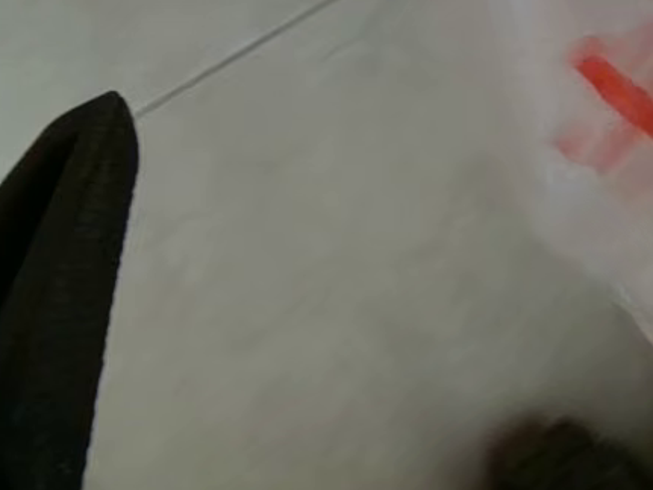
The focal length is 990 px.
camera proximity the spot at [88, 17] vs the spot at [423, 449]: spot at [88, 17]
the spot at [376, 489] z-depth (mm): 595
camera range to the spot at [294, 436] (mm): 565
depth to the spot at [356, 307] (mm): 551
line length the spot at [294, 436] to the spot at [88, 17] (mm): 256
